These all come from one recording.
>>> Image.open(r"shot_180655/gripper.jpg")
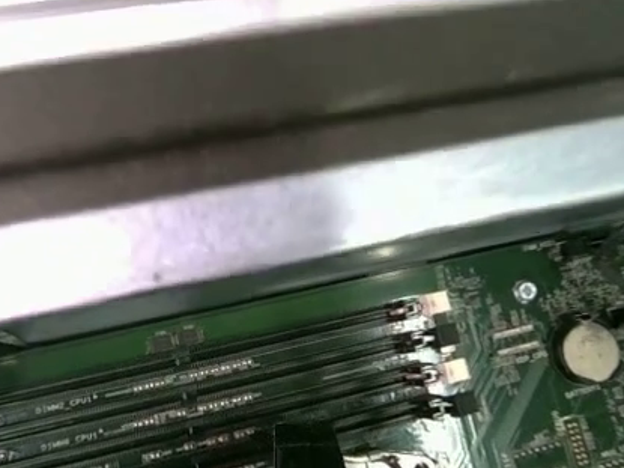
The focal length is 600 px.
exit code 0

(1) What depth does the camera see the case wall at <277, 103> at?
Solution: 4.5cm.
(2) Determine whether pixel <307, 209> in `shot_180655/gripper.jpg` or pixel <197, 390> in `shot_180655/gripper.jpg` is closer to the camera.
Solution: Pixel <307, 209> in `shot_180655/gripper.jpg`.
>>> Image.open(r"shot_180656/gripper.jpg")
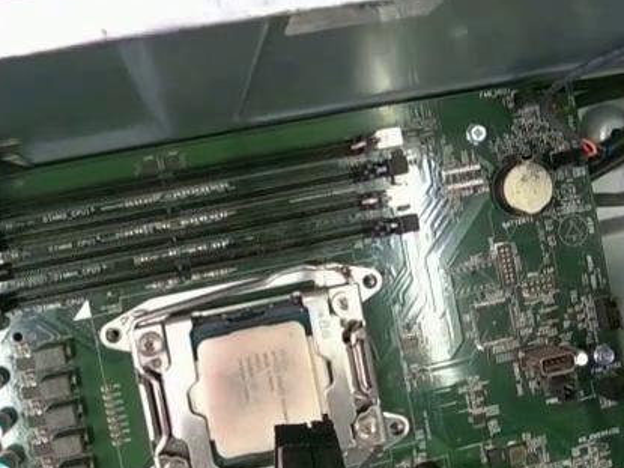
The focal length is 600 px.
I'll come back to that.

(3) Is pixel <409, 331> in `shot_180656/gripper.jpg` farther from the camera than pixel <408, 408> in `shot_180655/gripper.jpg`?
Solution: Yes.
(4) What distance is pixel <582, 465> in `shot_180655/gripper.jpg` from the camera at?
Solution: 20.2cm.
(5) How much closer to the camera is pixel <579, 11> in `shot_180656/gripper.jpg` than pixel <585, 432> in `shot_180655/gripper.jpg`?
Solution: 5.9cm.
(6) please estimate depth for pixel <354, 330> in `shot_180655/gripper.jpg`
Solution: 19.4cm.
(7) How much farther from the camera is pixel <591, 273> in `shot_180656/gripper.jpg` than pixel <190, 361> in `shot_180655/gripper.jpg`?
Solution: 5.9cm.
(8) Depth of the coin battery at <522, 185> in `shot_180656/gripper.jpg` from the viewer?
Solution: 22.9cm.
